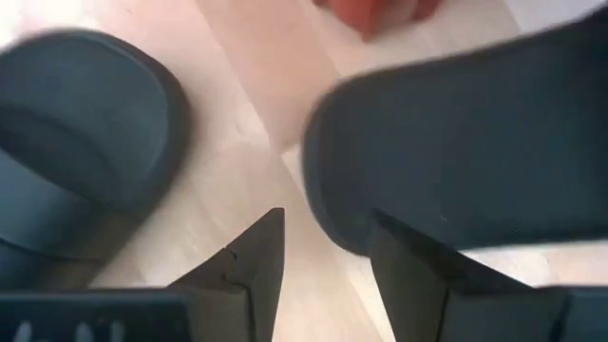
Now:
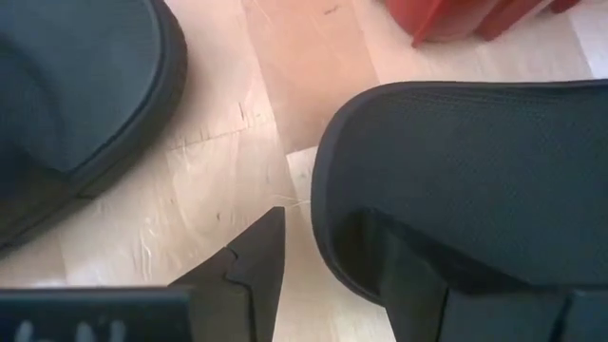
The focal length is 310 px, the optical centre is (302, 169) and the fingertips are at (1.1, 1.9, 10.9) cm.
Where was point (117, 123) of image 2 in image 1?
[150, 164]
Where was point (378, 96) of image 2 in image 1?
[343, 94]
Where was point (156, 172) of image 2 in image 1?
[185, 190]
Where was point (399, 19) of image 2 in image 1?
[346, 20]
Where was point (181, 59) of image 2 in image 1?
[184, 105]
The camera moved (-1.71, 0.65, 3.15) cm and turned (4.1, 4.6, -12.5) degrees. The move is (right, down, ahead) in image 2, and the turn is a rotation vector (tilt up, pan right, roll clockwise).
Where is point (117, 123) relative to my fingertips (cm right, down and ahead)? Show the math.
Match in image 1: (150, 164)
Lens distortion: small
With the camera's turn undone = (150, 164) rotated by (-4.1, -4.6, 12.5) degrees = (121, 149)
Shift in y = 149 - 123 = 26 px
Pixels from centre = 149 - 169 = -20 px
Depth = (focal length * move down - pixels from centre * move ahead) / shift = (310 * 0.65 - (-20) * 3.15) / 26 = (201.5 - (-63)) / 26 = 264.5 / 26 = 10.2 cm
Right of the camera = (x - centre x) * depth / focal length = (117 - 302) * 10.2 / 310 = -6.1 cm
Down from the camera = (y - centre y) * depth / focal length = (123 - 169) * 10.2 / 310 = -1.5 cm
From the fingertips = (right, down, depth) - fingertips = (-6.1, -1.5, 10.2) - (1.1, 1.9, 10.9) = (-7.2, -3.4, -0.7) cm
If I closed now, would that point be between the fingertips? no
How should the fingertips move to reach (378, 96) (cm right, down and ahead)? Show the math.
Match in image 1: (343, 94)
Lens distortion: small
With the camera's turn undone = (343, 94) rotated by (-4.1, -4.6, 12.5) degrees = (330, 125)
Shift in x = 330 - 378 = -48 px
Pixels from centre = 330 - 302 = 28 px
Depth = (focal length * move right - pixels from centre * move ahead) / shift = (310 * (-1.71) - 28 * 3.15) / (-48) = (-530.1 - 88.2) / (-48) = -618.3 / (-48) = 12.9 cm
Right of the camera = (x - centre x) * depth / focal length = (378 - 302) * 12.9 / 310 = 3.2 cm
Down from the camera = (y - centre y) * depth / focal length = (96 - 169) * 12.9 / 310 = -3.0 cm
From the fingertips = (right, down, depth) - fingertips = (3.2, -3.0, 12.9) - (1.1, 1.9, 10.9) = (2.1, -4.9, 2.0) cm
If I closed now, would that point be between the fingertips? no
